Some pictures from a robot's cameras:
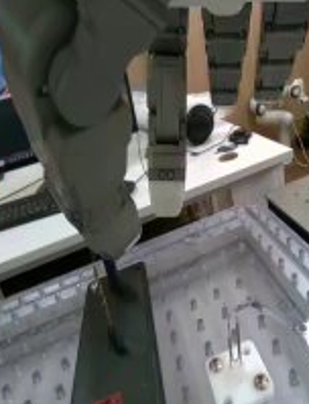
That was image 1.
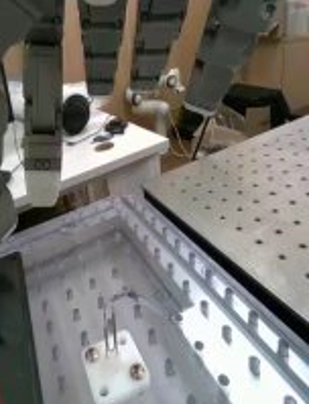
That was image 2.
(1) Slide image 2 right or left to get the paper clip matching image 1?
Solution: right
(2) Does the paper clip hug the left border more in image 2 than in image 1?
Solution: yes
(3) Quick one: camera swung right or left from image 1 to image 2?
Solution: right
